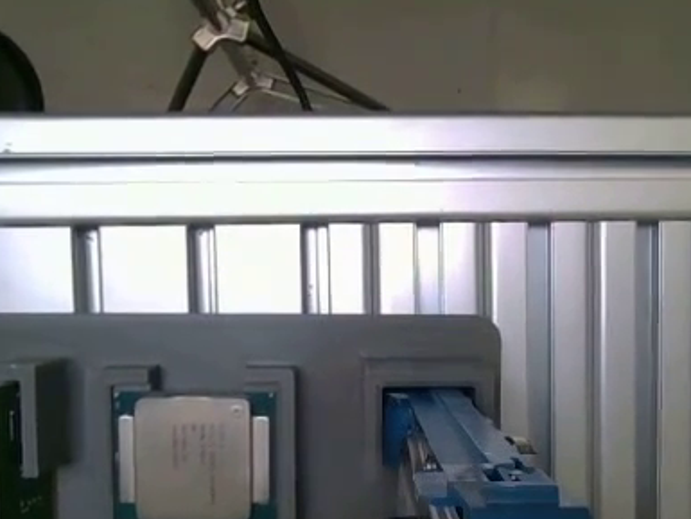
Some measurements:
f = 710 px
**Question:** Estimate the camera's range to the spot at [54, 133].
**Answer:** Roughly 0.262 metres

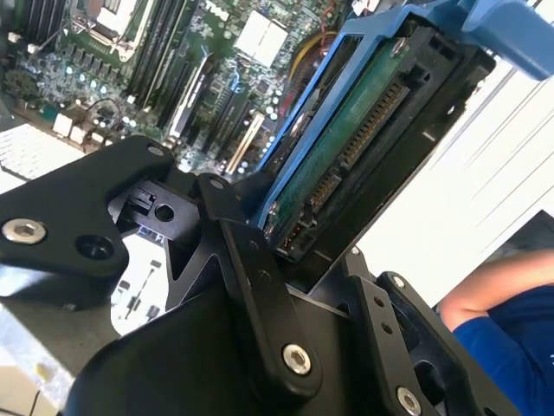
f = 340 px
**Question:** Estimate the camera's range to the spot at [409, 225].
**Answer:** Roughly 0.514 metres

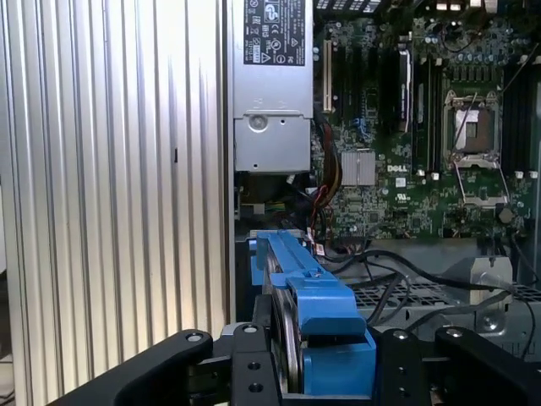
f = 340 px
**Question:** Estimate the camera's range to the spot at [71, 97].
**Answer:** Roughly 0.434 metres

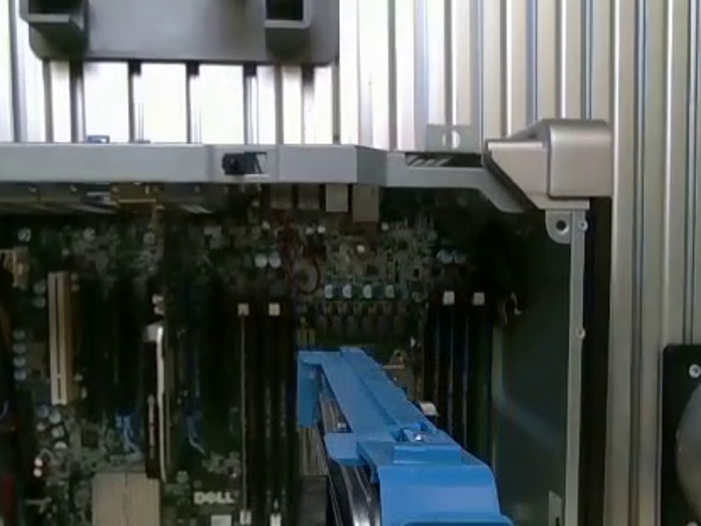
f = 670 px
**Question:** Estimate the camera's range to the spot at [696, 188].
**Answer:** Roughly 0.501 metres

